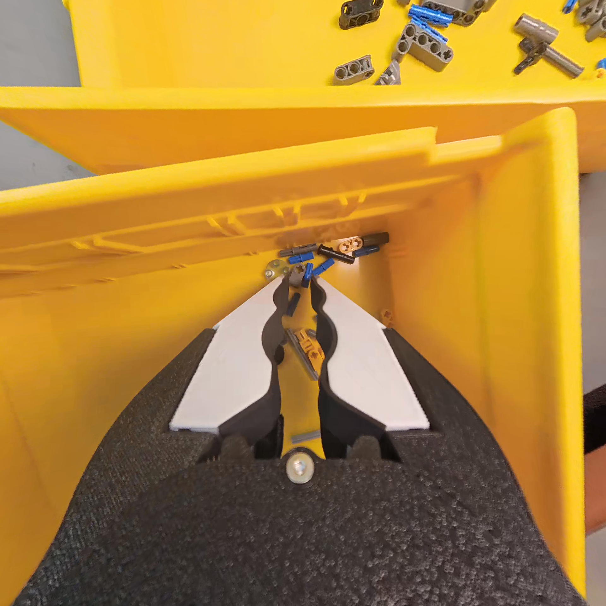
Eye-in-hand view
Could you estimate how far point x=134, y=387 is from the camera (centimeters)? 16.9 cm
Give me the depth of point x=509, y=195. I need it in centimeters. 8.0 cm
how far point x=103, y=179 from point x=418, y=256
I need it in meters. 0.129 m
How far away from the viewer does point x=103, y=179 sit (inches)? 2.4 in
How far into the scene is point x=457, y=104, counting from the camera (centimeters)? 6.3 cm
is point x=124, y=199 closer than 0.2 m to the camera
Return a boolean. true
